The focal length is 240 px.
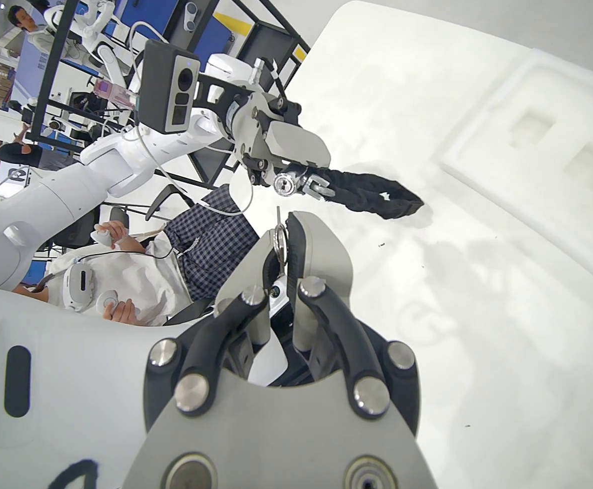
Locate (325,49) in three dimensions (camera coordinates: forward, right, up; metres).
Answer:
(0.551, 0.072, 0.488)

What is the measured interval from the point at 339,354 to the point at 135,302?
0.952 m

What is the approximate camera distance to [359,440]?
0.174 ft

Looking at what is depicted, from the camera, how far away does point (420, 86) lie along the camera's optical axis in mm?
420

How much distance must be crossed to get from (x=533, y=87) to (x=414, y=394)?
46.9 cm

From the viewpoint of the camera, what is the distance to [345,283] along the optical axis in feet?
0.330

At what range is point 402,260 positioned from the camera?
433mm

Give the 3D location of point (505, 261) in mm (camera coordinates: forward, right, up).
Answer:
(346, 311, -26)

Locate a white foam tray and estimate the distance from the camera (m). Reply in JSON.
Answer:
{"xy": [538, 120], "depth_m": 0.300}

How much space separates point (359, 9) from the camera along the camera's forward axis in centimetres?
49.8

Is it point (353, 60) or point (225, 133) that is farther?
point (353, 60)

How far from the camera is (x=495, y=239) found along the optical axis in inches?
13.95

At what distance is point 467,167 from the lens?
0.347 metres

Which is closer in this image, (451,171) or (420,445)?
(451,171)

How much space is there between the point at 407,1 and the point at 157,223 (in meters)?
2.348

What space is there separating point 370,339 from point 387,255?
0.398 meters

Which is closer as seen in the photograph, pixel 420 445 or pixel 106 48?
pixel 420 445

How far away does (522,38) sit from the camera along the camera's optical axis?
2.465 feet
